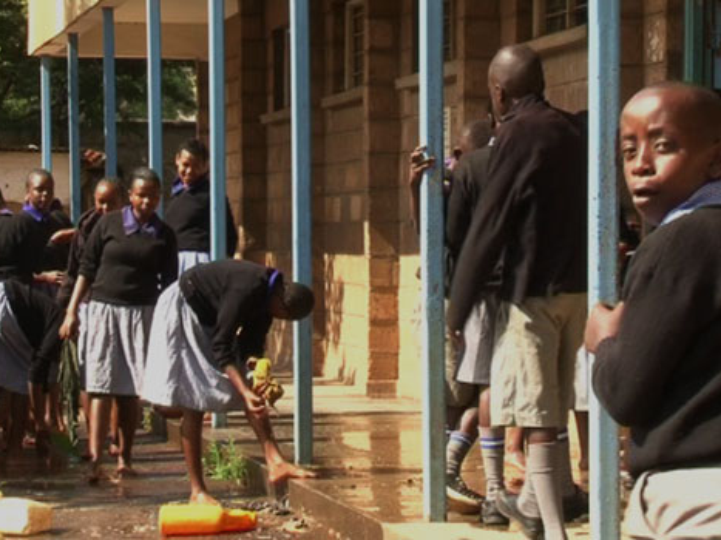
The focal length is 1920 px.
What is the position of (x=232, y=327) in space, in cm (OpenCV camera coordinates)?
(-57, 26, 862)

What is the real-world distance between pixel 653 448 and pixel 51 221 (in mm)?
8719

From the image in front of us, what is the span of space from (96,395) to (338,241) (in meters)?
4.84

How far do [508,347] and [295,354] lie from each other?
129 inches

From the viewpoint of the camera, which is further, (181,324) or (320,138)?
(320,138)

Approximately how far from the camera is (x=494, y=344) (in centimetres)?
703

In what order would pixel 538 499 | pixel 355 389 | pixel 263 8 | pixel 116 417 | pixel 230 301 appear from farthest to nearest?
pixel 263 8 → pixel 355 389 → pixel 116 417 → pixel 230 301 → pixel 538 499

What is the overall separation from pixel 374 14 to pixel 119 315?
3.98 meters

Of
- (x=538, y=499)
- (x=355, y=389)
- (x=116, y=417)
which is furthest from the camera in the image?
(x=355, y=389)

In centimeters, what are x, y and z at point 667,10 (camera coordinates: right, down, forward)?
(155, -132, 969)

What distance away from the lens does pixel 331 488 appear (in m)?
9.10

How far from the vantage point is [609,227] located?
5.98 meters

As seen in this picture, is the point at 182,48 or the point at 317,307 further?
the point at 182,48

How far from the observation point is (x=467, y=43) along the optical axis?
39.9ft

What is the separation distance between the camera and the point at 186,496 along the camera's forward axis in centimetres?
1033

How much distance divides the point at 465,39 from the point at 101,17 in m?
5.14

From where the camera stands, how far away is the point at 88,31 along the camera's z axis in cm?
1834

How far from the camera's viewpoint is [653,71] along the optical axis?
32.2 ft

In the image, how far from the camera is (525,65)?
691cm

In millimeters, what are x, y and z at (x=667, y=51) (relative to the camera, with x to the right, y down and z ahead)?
(1551, -1103, 9662)

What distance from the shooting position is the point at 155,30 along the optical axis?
1309cm

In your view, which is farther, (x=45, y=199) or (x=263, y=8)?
(x=263, y=8)

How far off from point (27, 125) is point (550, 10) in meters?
22.0
